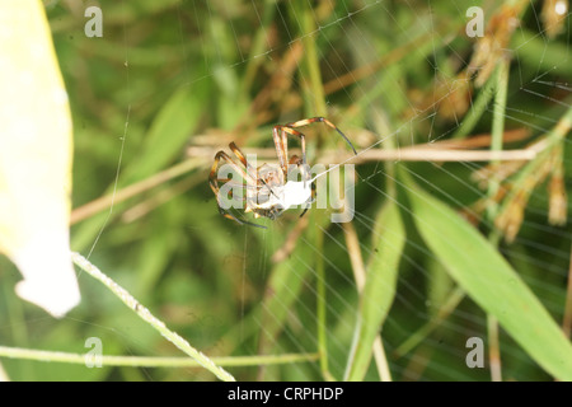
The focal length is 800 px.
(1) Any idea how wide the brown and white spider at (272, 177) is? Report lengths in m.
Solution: about 0.024m
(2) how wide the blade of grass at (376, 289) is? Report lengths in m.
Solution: about 0.007m
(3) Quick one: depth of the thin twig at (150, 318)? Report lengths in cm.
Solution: about 19.2cm
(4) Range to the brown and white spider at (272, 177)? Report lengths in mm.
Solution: about 196mm
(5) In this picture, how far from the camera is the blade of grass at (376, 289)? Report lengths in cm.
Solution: about 19.1cm
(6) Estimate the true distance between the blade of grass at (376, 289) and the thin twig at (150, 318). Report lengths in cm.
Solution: about 5.4cm
